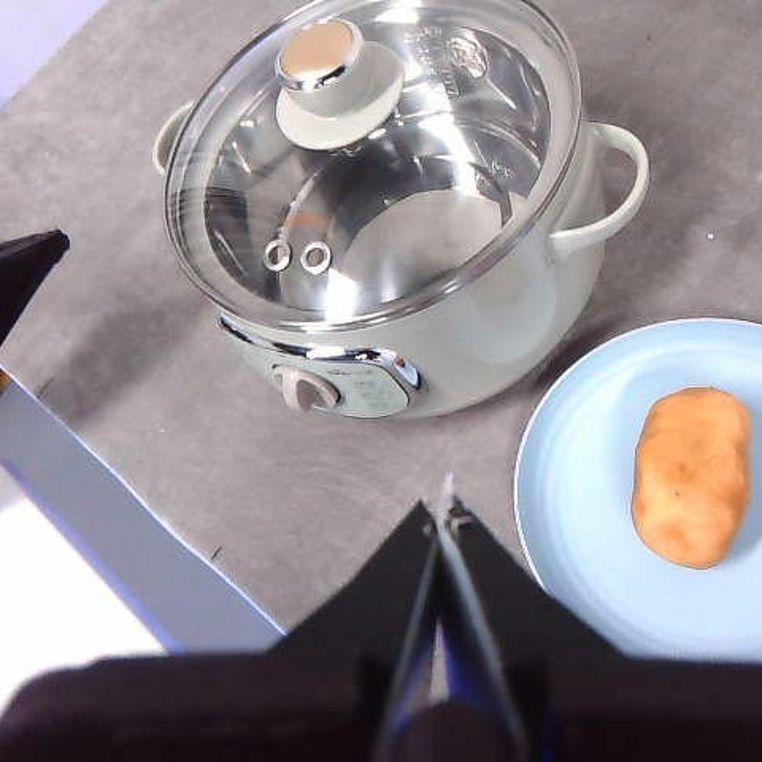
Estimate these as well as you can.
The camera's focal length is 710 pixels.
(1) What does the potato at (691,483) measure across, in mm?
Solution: Approximately 53 mm
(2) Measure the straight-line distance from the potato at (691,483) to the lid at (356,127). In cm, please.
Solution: Approximately 24 cm
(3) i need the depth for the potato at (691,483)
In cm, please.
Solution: Approximately 35 cm
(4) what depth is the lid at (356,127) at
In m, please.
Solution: Approximately 0.36 m
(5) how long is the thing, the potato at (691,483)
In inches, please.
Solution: Approximately 4 in
